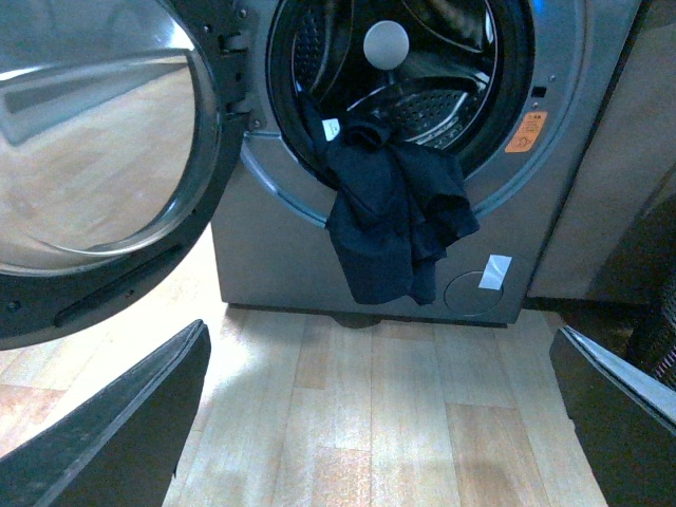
Along the camera's viewing axis, point 514,461 is 66.4 centimeters out.
The z-distance from the camera to point 494,390 is 77.8 centimeters.
Of point 210,129 and point 388,421, the lower depth value goes to point 210,129.
Point 614,130 lies at roughly 64.1 centimeters from the camera.
